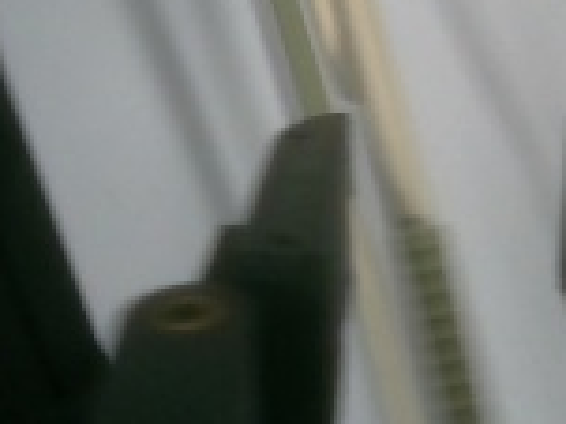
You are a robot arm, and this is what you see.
Of the spot at pixel 297,418 and the spot at pixel 200,174, the one sitting further away is the spot at pixel 200,174.
The camera is separated from the spot at pixel 440,362 by seventeen centimetres.
Seen from the camera, the spot at pixel 114,245 lies at a depth of nineteen centimetres.
The spot at pixel 440,362 lies at a distance from the spot at pixel 331,28 of about eight centimetres.
The picture puts the spot at pixel 361,399 at a depth of seventeen centimetres.
Relative to the camera, the spot at pixel 331,28 sits at a depth of nineteen centimetres.
The distance from the camera to the spot at pixel 485,422 is seventeen centimetres.
